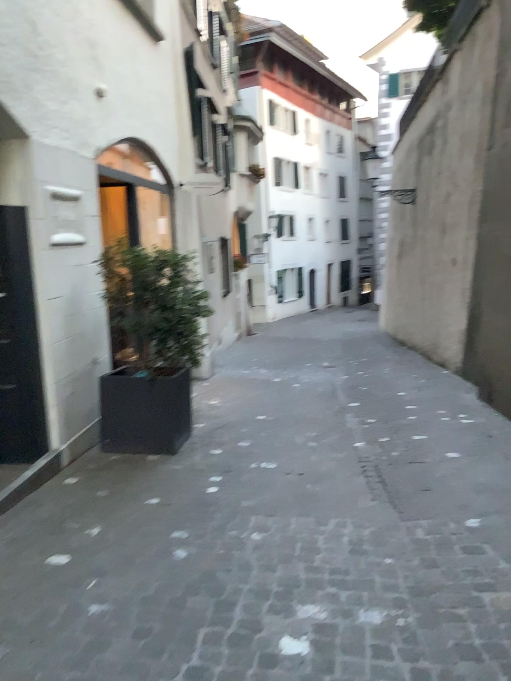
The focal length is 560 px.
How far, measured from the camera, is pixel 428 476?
3.80 meters

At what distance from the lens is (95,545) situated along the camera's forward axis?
2.86m

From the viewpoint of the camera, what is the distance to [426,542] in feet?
9.44

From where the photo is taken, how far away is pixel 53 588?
245cm

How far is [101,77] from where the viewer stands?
480cm

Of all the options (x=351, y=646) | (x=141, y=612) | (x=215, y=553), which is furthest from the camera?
(x=215, y=553)

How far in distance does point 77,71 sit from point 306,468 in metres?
3.46

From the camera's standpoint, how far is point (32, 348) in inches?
147

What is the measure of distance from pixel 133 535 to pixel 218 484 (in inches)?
33.9

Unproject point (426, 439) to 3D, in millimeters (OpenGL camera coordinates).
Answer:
(1396, -863, -4594)

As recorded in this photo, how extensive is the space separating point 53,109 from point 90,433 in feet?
8.02

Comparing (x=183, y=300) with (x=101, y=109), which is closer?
(x=183, y=300)

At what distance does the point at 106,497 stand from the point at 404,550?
181 centimetres

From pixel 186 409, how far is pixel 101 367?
2.67 feet

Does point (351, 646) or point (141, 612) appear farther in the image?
point (141, 612)

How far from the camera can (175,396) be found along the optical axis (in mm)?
4453

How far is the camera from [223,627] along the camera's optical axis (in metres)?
2.18

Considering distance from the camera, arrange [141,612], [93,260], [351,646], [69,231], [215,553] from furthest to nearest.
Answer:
[93,260] → [69,231] → [215,553] → [141,612] → [351,646]

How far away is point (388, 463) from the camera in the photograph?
161 inches

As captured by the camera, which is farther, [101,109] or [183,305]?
[101,109]

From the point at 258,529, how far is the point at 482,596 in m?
1.16

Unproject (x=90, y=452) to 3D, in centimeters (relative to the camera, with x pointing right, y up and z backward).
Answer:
(-128, -93, -439)

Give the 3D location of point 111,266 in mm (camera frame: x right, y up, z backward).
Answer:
(-1135, 534, -4492)
